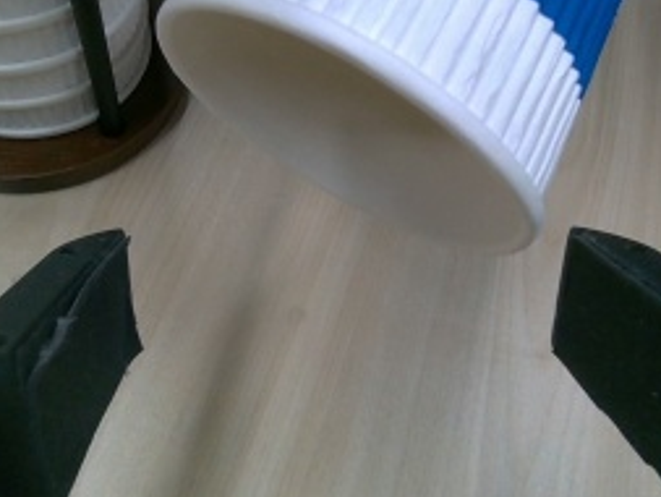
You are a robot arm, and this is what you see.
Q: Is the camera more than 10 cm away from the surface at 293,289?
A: Yes.
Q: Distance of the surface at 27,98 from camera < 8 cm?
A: No.
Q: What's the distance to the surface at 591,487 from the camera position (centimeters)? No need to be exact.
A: About 18 cm.
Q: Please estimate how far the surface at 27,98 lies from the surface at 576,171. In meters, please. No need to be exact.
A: About 0.20 m.
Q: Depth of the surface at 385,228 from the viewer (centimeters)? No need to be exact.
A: About 20 cm.
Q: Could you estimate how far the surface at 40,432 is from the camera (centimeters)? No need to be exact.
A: About 6 cm.
